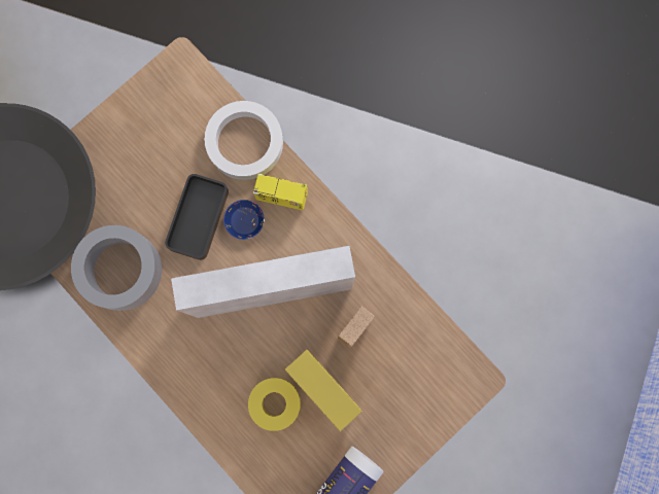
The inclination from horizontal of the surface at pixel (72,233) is 35°.
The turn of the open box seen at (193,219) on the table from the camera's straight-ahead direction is 17°.
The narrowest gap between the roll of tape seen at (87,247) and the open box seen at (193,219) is 1.5 cm.
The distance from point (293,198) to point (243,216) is 8.7 cm.
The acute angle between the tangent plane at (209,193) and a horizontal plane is 0°.
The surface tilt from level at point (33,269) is 35°.
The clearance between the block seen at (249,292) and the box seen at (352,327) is 3.1 cm.
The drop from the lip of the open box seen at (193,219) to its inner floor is 1.7 cm.
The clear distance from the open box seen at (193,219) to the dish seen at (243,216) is 0.6 cm.
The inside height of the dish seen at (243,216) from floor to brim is 1.0 cm.
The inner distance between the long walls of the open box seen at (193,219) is 5.1 cm.
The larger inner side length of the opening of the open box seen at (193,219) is 10.4 cm.
